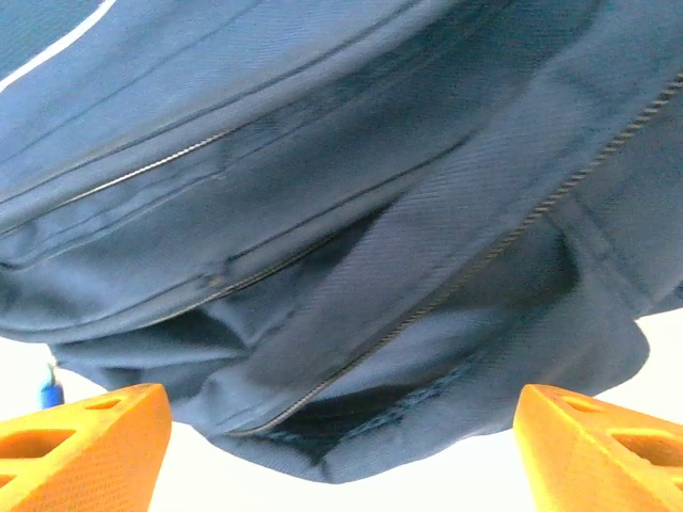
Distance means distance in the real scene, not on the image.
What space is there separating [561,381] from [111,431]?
0.10 metres

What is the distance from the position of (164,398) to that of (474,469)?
5.04 inches

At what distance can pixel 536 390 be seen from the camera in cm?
8.6

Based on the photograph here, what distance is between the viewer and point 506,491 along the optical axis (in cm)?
15.9

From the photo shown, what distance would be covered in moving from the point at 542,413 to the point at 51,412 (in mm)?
94

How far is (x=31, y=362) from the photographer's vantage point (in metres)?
0.34

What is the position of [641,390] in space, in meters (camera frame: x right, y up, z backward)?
(0.100, -0.045, -0.137)

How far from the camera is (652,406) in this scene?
136 millimetres

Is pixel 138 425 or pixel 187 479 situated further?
pixel 187 479

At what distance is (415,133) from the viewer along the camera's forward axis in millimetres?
104

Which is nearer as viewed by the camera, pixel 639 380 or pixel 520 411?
pixel 520 411

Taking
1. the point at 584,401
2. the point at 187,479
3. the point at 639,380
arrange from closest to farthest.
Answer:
the point at 584,401, the point at 639,380, the point at 187,479

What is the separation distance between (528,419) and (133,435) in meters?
0.08

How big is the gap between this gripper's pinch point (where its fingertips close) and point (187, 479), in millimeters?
207

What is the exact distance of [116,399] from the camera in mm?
83

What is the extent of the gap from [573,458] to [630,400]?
8.9 centimetres

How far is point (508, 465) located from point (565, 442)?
0.323 ft

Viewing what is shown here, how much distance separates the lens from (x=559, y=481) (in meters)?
0.08

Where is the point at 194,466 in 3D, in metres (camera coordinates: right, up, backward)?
(-0.085, -0.126, -0.246)

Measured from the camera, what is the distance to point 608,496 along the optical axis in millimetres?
63

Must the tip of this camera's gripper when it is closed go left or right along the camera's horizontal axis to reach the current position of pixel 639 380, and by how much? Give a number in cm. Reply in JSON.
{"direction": "right", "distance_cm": 9.9}

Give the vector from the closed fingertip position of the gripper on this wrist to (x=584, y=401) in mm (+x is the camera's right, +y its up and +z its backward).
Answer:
(47, 5, 12)

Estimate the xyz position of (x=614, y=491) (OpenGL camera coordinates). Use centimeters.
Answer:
(4.1, -3.5, -6.2)

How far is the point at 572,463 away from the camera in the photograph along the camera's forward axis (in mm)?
73

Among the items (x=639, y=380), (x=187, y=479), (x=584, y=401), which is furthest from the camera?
(x=187, y=479)

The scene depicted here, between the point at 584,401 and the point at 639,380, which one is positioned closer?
the point at 584,401
